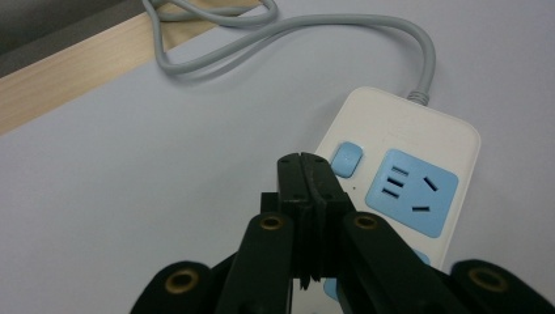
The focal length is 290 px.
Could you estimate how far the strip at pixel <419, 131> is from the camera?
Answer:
roughly 15 centimetres
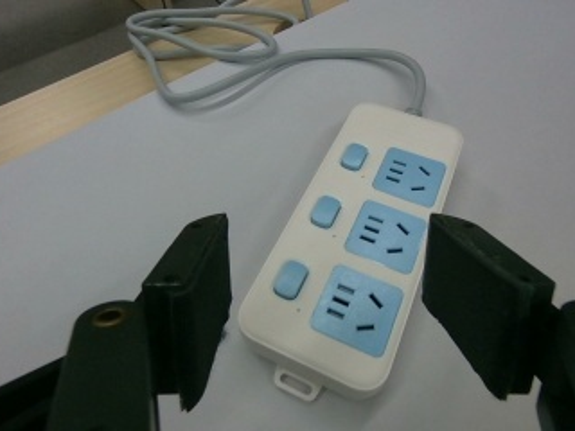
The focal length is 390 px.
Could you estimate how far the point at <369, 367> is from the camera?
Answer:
roughly 16 centimetres
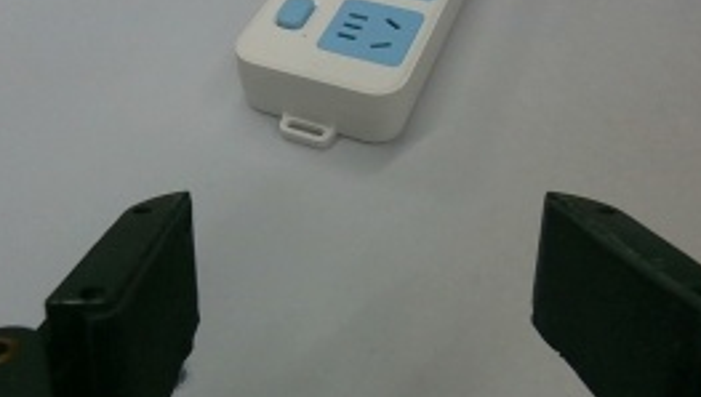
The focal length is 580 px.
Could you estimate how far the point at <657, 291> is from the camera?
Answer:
roughly 8 centimetres
